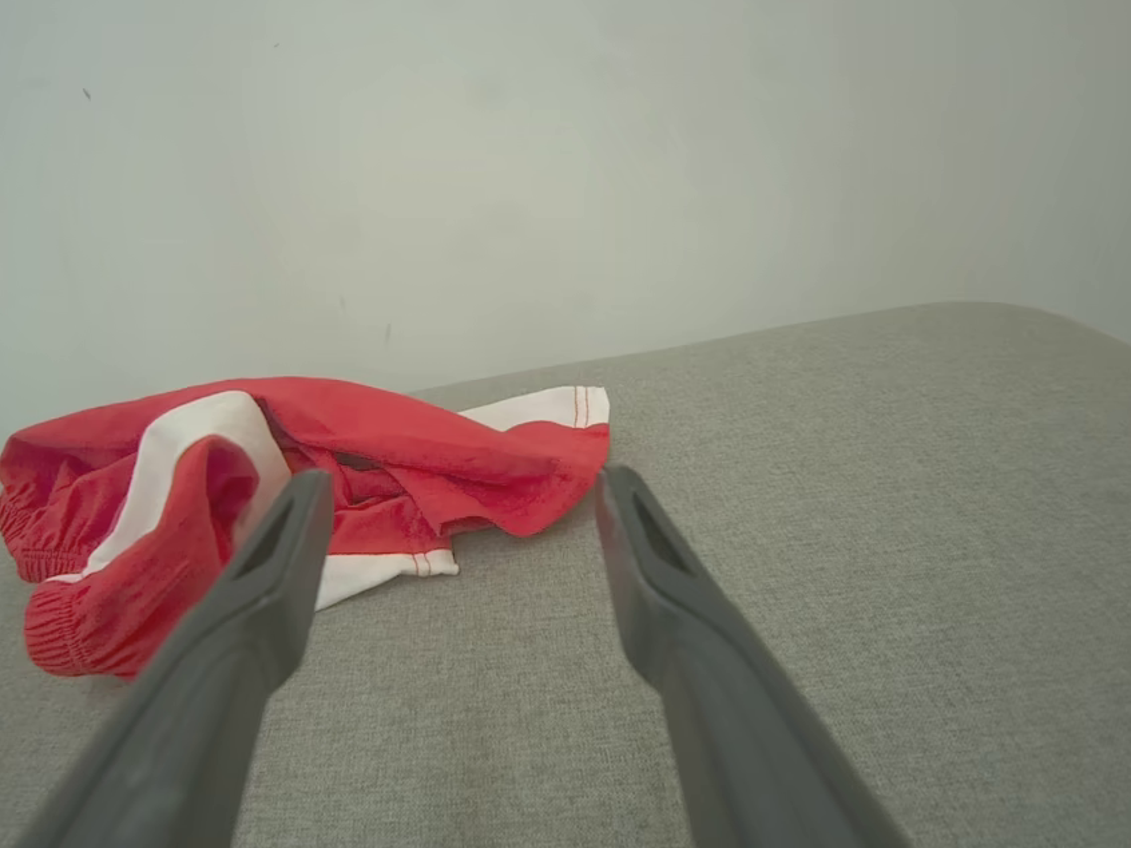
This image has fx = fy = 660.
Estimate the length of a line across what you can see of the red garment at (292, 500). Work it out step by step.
Actual span ≈ 29.2 cm
Edge pixels: (16, 564), (608, 428)
Apparent span = √((608 − 16)² + (564 − 428)²) = 607 px
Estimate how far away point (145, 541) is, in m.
0.240
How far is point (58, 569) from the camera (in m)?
0.299
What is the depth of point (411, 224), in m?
0.582
